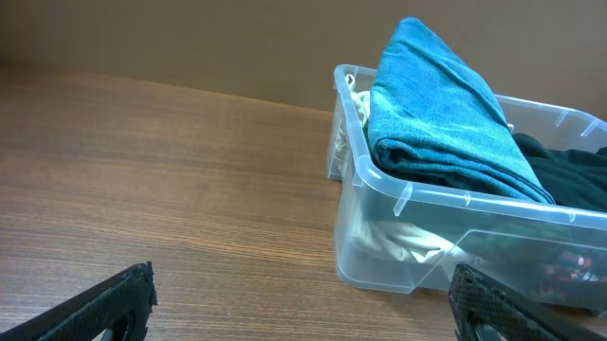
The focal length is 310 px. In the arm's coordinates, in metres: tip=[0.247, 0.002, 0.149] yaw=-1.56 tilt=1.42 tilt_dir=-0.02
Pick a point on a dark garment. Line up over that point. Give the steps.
Dark garment: pixel (570, 170)
Going straight down, the gripper lands: below the image
Gap right in the image: about 0.318 m
Gap up in the image: about 0.227 m
Image right, in the arm's axes = (cos(yaw), sin(yaw)) = (cos(-1.56), sin(-1.56)) = (0.011, -1.000)
Image up, in the arm's axes = (-sin(yaw), cos(yaw)) = (1.000, 0.011)
Move = gap right * image right + gap up * image up = 0.318 * (0.011, -1.000) + 0.227 * (1.000, 0.011) = (0.230, -0.316) m
New position = tip + move = (0.247, 0.002) + (0.230, -0.316) = (0.477, -0.314) m
Distance to move = sqrt(0.230^2 + (-0.316)^2) = 0.391 m
Lined up before moving (within 0.02 m)? 0.391 >= 0.02, so no
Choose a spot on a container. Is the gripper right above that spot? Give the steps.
Container: pixel (534, 242)
Going straight down, the gripper lands: below the image
Gap right in the image: about 0.200 m
Gap up in the image: about 0.109 m
Image right, in the arm's axes = (cos(yaw), sin(yaw)) = (cos(-1.56), sin(-1.56)) = (0.011, -1.000)
Image up, in the arm's axes = (-sin(yaw), cos(yaw)) = (1.000, 0.011)
Move = gap right * image right + gap up * image up = 0.200 * (0.011, -1.000) + 0.109 * (1.000, 0.011) = (0.111, -0.199) m
New position = tip + move = (0.247, 0.002) + (0.111, -0.199) = (0.358, -0.197) m
Distance to move = sqrt(0.111^2 + (-0.199)^2) = 0.228 m
Lined up (within 0.02 m)? 0.228 >= 0.02, so no
